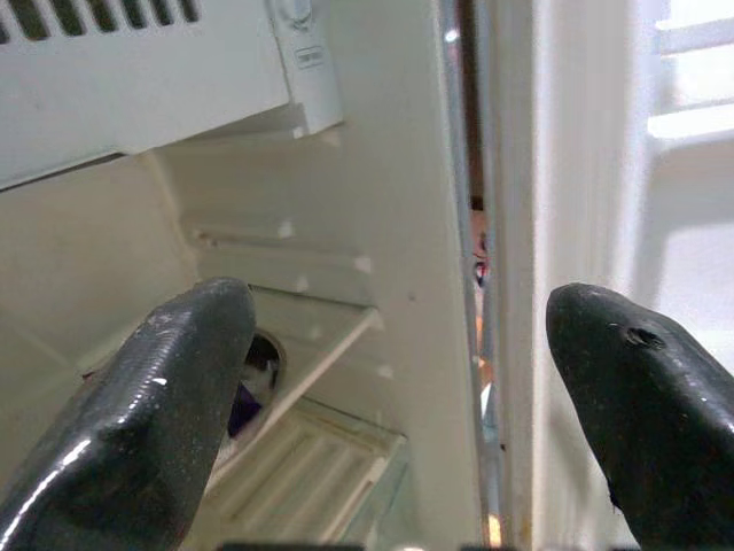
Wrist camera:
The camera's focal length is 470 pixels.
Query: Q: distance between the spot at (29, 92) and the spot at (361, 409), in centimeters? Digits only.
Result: 45
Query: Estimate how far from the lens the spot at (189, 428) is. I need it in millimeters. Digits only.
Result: 69
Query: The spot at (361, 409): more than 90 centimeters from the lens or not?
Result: No
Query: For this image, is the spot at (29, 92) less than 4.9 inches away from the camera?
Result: No
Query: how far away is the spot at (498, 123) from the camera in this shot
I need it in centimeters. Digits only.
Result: 30
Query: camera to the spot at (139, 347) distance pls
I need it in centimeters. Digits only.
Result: 7
